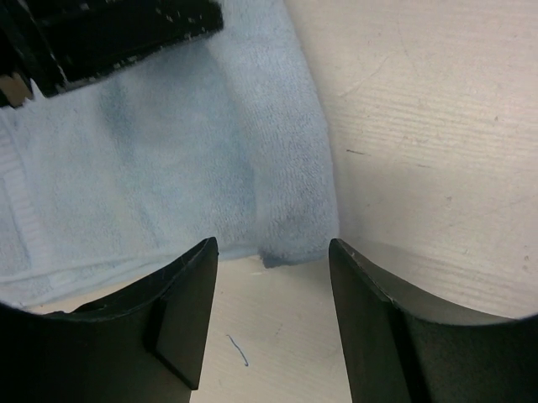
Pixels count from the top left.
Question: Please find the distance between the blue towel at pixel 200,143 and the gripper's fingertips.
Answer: around 8.7 centimeters

